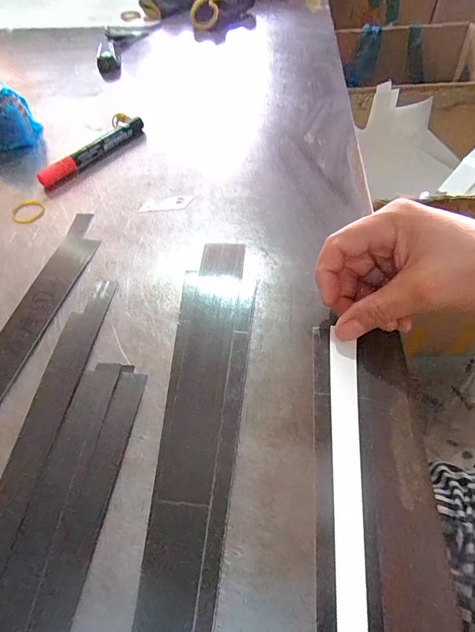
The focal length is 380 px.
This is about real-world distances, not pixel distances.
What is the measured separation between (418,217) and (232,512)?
7.53 inches

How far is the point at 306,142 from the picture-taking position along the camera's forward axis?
41.1 centimetres

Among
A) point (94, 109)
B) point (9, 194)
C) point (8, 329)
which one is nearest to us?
point (8, 329)

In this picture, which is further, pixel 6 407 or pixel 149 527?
pixel 6 407

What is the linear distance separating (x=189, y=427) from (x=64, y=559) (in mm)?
87

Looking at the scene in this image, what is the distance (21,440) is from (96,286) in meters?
0.12

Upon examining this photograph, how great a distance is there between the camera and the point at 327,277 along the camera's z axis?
248mm

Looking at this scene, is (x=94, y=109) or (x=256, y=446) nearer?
(x=256, y=446)

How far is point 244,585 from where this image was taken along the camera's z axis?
17.9cm

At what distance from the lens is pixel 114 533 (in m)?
0.20

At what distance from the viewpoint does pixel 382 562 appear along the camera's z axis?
183 mm

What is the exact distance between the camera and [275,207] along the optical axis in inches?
13.70

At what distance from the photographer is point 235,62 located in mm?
678

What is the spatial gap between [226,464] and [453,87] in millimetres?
1205

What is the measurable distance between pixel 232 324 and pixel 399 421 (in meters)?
0.12

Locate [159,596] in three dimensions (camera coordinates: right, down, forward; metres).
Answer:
(-0.036, 0.131, 0.177)

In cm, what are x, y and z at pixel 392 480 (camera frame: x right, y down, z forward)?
(8.3, 8.8, 20.4)

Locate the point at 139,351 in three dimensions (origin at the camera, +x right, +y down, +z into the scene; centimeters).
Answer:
(-6.7, 2.4, 26.0)

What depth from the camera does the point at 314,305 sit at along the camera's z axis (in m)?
0.27

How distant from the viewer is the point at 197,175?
0.38 m

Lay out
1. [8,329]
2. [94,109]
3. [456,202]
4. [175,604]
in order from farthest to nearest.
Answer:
1. [456,202]
2. [94,109]
3. [8,329]
4. [175,604]

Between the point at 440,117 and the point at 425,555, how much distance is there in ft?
3.97
